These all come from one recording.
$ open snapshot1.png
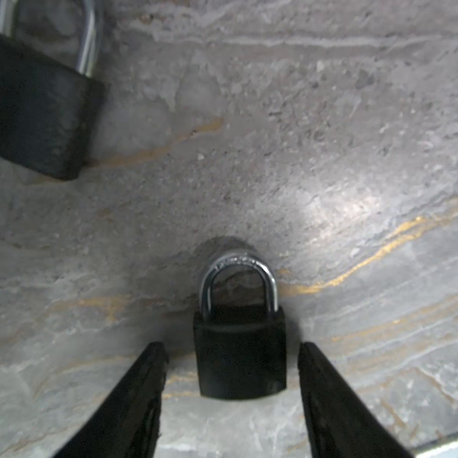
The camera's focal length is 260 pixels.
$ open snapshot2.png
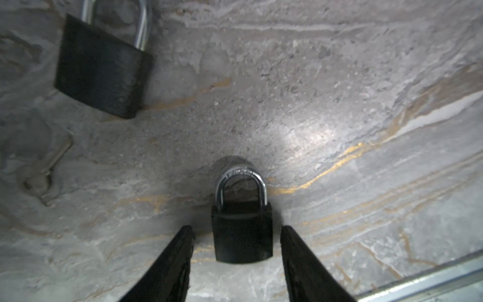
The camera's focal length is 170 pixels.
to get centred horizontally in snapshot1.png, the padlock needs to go right.
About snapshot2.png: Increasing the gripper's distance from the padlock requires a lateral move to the right.
